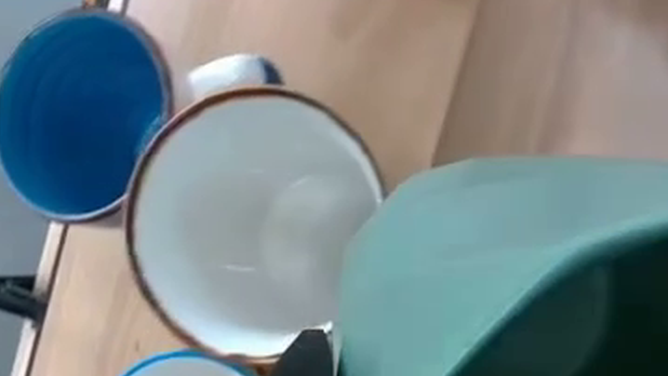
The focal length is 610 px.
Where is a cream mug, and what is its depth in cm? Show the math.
Pixel: (253, 213)
Edges: (191, 343), (297, 95)
Span in the image = √((297 - 191)² + (343 - 95)²) = 270 px
Real span ≈ 9.2 cm
Distance = focal length · real span / span in the image = 610 · 9.2 / 270 = 20.8 cm
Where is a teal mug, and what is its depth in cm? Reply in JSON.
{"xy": [629, 345], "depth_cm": 13.7}
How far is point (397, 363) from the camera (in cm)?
7.9
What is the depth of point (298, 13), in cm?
32.4
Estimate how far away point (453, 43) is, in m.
0.30
